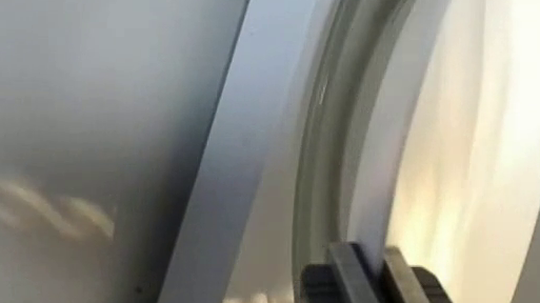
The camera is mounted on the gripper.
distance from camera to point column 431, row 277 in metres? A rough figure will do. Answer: 0.16
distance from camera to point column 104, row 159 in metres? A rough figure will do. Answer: 0.24
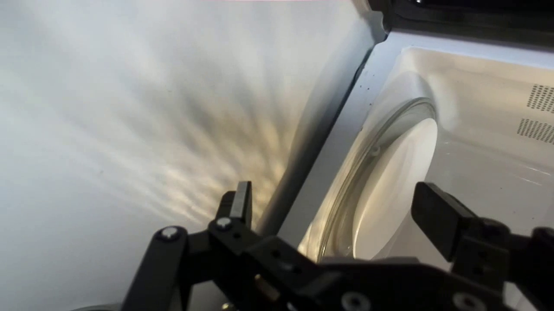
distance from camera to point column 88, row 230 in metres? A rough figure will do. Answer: 0.17
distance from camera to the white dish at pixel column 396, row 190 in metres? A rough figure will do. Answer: 0.38
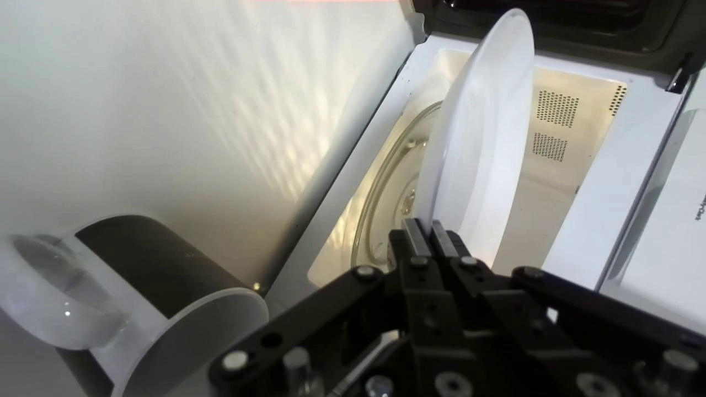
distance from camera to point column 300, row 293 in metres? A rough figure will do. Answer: 0.35
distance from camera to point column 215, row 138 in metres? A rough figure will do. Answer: 0.27
